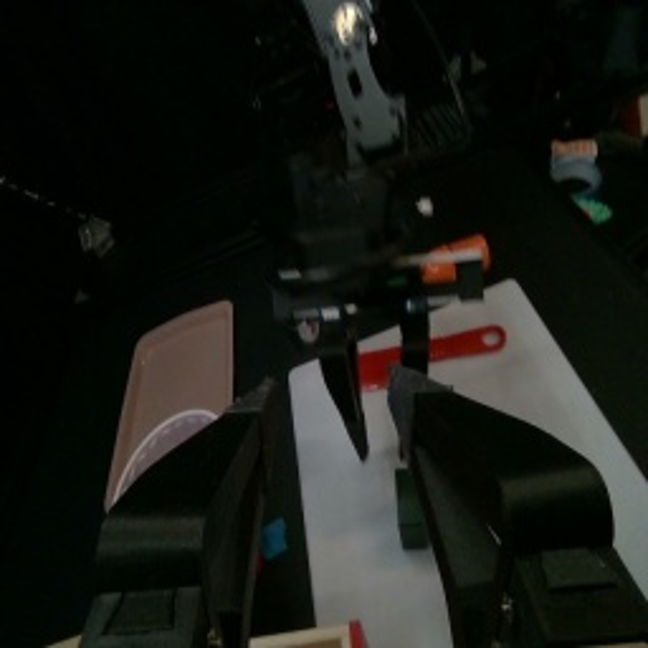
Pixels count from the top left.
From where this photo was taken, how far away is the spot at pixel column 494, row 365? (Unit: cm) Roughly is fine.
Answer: 37 cm or so.
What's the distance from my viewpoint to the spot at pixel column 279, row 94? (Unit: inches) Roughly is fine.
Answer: Somewhere near 21 in.
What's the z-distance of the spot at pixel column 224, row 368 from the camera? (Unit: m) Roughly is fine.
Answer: It's roughly 0.48 m from the lens.
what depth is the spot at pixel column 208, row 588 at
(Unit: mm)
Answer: 74 mm, roughly.
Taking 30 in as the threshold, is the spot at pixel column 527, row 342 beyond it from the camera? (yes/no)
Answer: No.
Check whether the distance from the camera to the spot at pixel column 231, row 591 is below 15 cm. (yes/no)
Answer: Yes.
